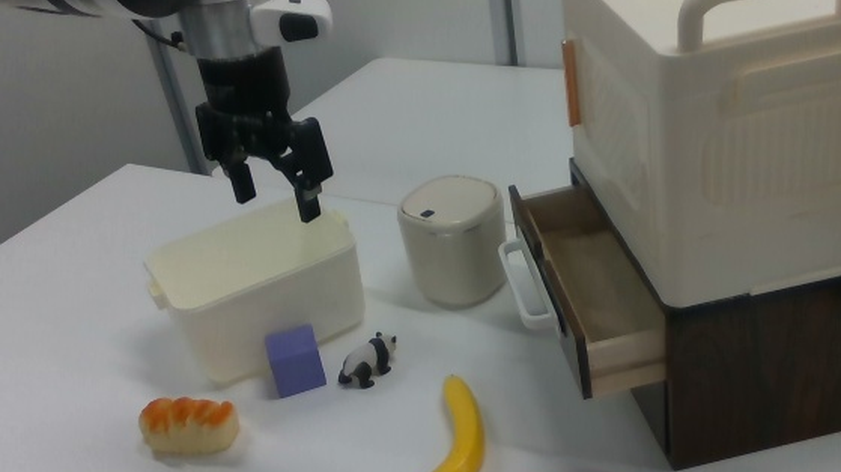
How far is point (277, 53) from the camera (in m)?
0.823
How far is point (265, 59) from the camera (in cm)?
81.1
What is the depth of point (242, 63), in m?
0.807
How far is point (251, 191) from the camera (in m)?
0.936
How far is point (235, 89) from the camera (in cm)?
80.6
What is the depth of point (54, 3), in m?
0.721
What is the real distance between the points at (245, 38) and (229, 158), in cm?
14.6
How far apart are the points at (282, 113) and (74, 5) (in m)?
0.195
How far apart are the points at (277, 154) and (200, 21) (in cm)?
13.7
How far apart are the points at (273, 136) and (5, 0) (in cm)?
23.7
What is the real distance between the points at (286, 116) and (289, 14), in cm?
9.8
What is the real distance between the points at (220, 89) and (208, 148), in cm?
11.3
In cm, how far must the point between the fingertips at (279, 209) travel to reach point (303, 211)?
5.2
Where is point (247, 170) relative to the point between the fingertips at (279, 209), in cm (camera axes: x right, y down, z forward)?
-3.5, -4.0, 1.3
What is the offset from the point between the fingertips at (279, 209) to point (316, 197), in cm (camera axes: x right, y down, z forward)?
4.5, -0.9, -4.0
